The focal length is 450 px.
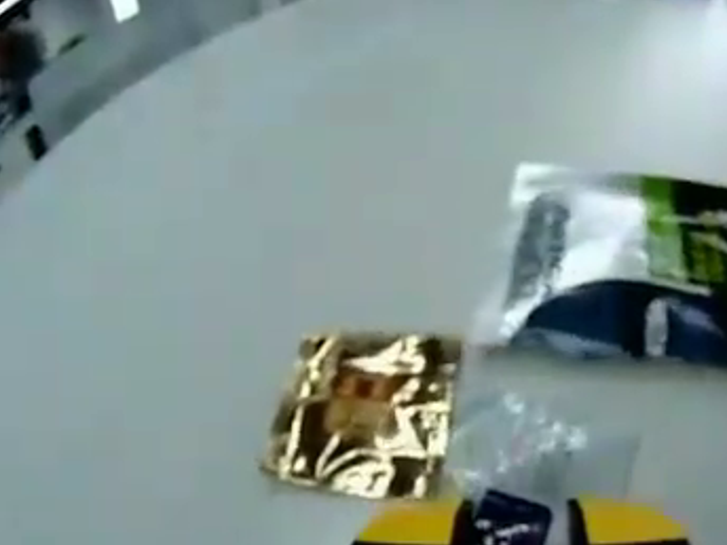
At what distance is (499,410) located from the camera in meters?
0.14

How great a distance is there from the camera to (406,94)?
329mm

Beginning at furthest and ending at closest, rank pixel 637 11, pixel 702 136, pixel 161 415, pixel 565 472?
pixel 637 11
pixel 702 136
pixel 161 415
pixel 565 472

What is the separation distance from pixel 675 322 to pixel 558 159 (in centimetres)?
12.2

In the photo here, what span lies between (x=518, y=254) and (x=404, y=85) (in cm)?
22.3

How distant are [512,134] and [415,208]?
8.6 centimetres

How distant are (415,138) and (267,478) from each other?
0.21 meters

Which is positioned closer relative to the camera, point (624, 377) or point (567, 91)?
point (624, 377)

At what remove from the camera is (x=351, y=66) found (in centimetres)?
41.5

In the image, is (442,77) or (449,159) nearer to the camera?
(449,159)

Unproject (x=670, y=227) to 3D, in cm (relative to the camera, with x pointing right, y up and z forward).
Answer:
(13.3, 2.3, 16.4)

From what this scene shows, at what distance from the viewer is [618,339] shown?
5.35 inches

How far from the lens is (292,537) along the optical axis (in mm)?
126

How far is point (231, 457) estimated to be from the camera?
0.501ft

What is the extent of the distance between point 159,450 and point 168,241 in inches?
5.66

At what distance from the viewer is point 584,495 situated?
10.7 centimetres

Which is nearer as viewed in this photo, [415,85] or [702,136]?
[702,136]

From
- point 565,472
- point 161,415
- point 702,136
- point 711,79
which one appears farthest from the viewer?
point 711,79

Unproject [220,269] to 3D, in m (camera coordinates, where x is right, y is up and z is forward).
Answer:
(-0.077, 0.003, 0.231)

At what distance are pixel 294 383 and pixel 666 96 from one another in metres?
0.31

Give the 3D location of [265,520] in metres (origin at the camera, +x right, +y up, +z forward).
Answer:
(-0.038, -0.079, 0.132)

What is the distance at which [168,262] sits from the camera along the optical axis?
0.25m

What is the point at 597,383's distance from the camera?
0.13m
